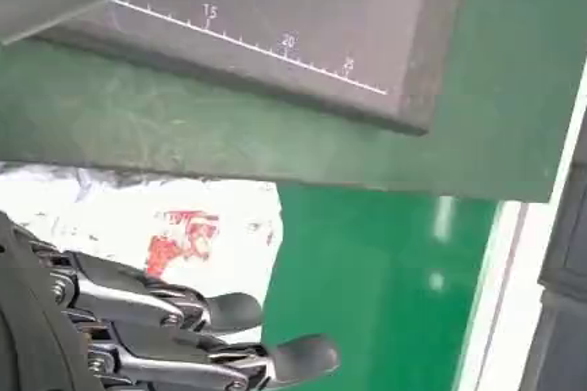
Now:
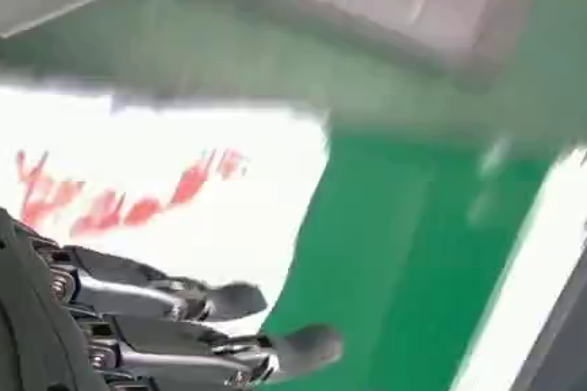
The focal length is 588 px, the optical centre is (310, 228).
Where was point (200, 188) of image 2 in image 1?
[172, 254]
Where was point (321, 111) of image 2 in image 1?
[273, 172]
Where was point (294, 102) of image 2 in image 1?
[244, 168]
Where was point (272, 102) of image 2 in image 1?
[227, 166]
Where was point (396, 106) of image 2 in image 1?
[341, 162]
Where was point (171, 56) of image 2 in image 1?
[131, 130]
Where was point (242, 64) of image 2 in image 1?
[197, 133]
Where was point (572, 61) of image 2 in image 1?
[492, 112]
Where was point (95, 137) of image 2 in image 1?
[66, 213]
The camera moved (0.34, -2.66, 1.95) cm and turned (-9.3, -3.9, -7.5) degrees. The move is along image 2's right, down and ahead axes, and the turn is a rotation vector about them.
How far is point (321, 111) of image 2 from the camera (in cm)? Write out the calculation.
Match in image 1: (273, 172)
Lens distortion: small
Corrected for the turn = (273, 172) rotated by (9.3, 3.9, 7.5) degrees = (327, 72)
Disparity in y = 72 − 111 = -39 px
Pixels from centre = 72 − 228 = -156 px
Depth = (focal length × move down − pixels from centre × move ahead) / disparity = (588 × (-2.66) − (-156) × 1.95) / (-39) = (-1564.08 − (-304.2)) / (-39) = -1259.88 / (-39) = 32.3 cm
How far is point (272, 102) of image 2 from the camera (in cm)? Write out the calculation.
Match in image 1: (227, 166)
Lens distortion: small
Corrected for the turn = (227, 166) rotated by (9.3, 3.9, 7.5) degrees = (281, 60)
Disparity in y = 60 − 102 = -42 px
Pixels from centre = 60 − 228 = -168 px
Depth = (focal length × move down − pixels from centre × move ahead) / disparity = (588 × (-2.66) − (-168) × 1.95) / (-42) = (-1564.08 − (-327.6)) / (-42) = -1236.48 / (-42) = 29.4 cm
